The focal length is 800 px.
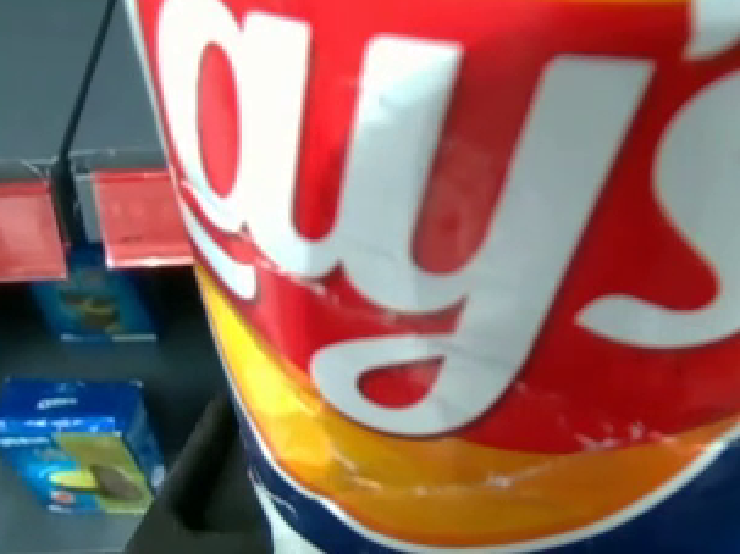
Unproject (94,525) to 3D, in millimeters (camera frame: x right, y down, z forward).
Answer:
(-218, 200, 649)

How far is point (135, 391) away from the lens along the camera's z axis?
1.928 feet

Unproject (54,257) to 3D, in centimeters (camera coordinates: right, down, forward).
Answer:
(-12.9, -0.8, 34.4)

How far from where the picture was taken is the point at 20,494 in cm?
66.8

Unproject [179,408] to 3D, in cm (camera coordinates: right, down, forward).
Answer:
(-16.3, 11.6, 70.7)

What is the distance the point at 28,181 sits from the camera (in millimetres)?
331

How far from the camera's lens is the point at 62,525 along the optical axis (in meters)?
0.651

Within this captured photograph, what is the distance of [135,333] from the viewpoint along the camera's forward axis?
756mm

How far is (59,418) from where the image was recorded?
573 mm

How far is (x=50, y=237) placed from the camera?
0.340 meters

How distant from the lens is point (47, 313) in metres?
0.750

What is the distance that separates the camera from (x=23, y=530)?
25.55 inches
